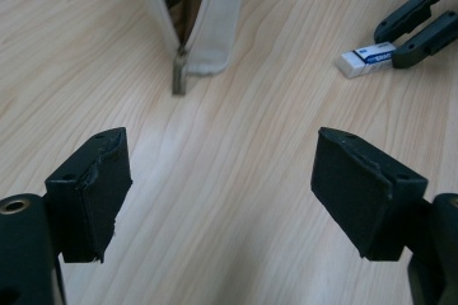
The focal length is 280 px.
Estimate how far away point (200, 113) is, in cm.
19.0
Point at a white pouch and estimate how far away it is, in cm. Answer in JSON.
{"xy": [196, 22], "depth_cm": 16.7}
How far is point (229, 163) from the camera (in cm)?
16.9
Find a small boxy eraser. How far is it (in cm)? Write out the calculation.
Position in the image: (367, 60)
Edge pixels: (363, 47), (370, 71)
Span in the image = sqrt((370 - 363)^2 + (71 - 47)^2) = 25 px
Real span ≈ 1.9 cm
Distance from the camera = focal length * real span / span in the image = 280 * 1.9 / 25 = 21.3 cm
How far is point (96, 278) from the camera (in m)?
0.134
